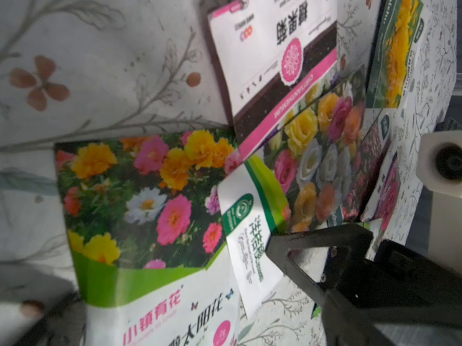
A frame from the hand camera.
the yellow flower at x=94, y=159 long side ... 1.4 centimetres
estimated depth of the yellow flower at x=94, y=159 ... 8.9 centimetres
